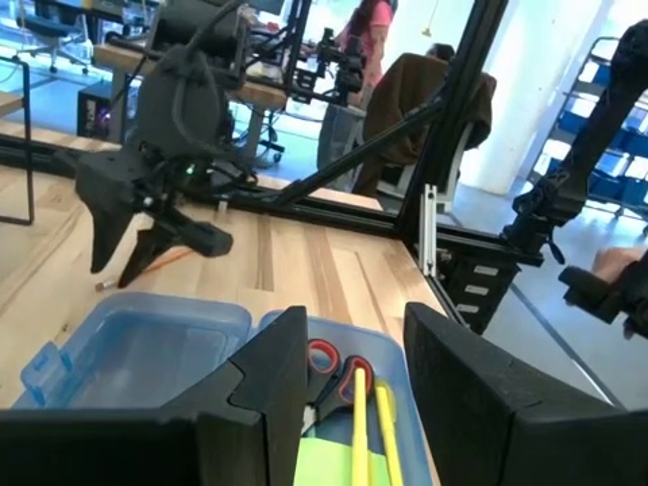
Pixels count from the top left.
> Before approaching the yellow stick at (x=359, y=404), how far must I move horizontally and vertically to be lined up?
[A] right by 2.7 cm, then down by 19.3 cm
[B] right by 2.7 cm, then up by 19.3 cm
[C] left by 2.7 cm, then down by 19.3 cm
[D] left by 2.7 cm, then up by 19.3 cm
A
> Going 40 cm along the direction the fingers point: short of the yellow stick at (x=359, y=404) still?
[A] No
[B] Yes
A
